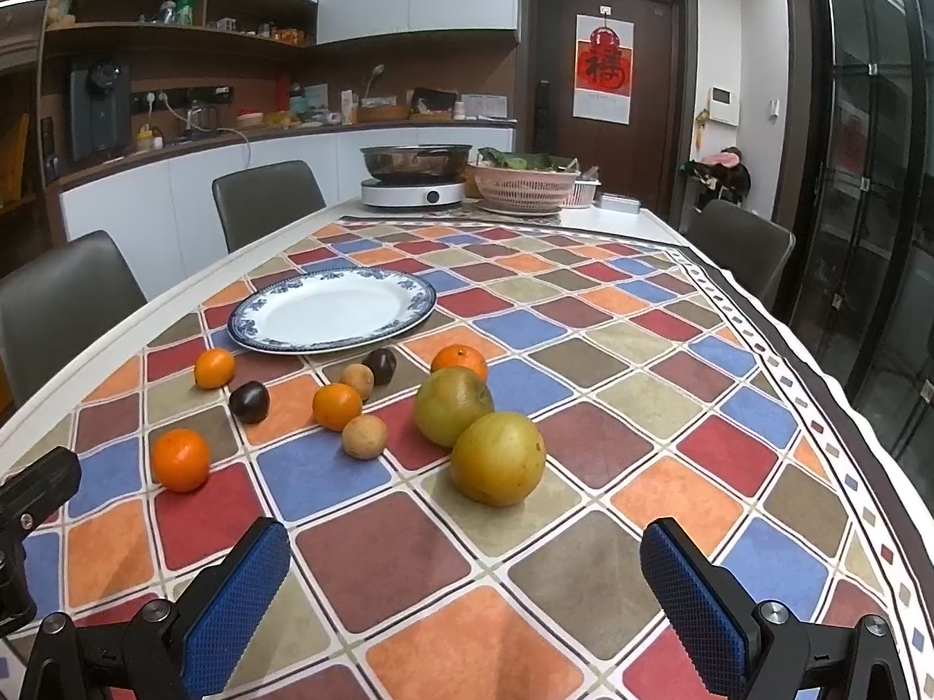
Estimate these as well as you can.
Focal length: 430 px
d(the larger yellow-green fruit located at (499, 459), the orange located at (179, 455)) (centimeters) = 18.0
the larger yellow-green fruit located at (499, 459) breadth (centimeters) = 4.6
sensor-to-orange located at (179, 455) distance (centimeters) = 20.5
